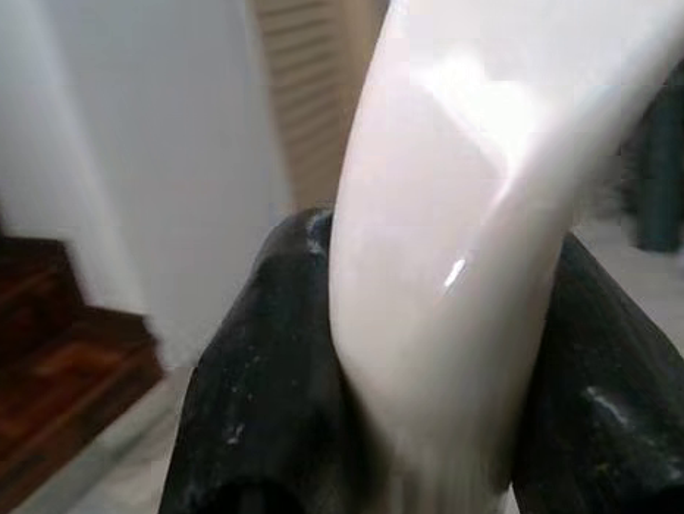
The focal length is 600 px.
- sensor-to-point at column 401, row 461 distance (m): 0.063
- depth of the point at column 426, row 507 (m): 0.066
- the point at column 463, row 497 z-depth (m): 0.066
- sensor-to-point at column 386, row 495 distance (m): 0.065
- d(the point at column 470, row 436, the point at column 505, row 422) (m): 0.004
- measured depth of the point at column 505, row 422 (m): 0.063
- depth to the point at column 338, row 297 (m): 0.061
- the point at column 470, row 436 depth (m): 0.062
